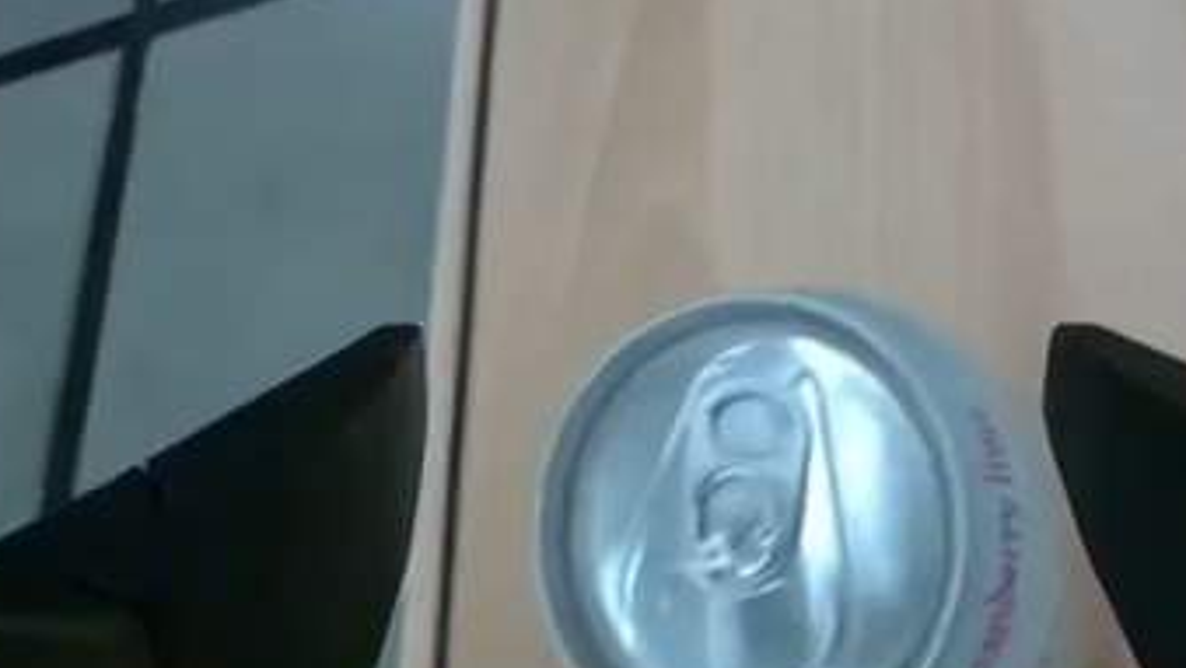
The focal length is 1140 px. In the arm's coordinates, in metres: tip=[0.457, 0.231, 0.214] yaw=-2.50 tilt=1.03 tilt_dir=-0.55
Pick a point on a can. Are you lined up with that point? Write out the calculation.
Can: at (802, 533)
Spot straight below the gripper: (861, 472)
Error right in the image: about -0.008 m
Error up in the image: about -0.005 m
Image right, in the arm's axes = (cos(yaw), sin(yaw)) = (cos(-2.50), sin(-2.50)) = (-0.801, -0.598)
Image up, in the arm's axes = (-sin(yaw), cos(yaw)) = (0.598, -0.801)
Move = error right * image right + error up * image up = -0.008 * (-0.801, -0.598) + (-0.005) * (0.598, -0.801) = (0.003, 0.009) m
New position = tip + move = (0.457, 0.231) + (0.003, 0.009) = (0.460, 0.240) m
Distance to move = sqrt(0.003^2 + 0.009^2) = 0.009 m
Lined up (within 0.02 m)? 0.009 < 0.02, so yes
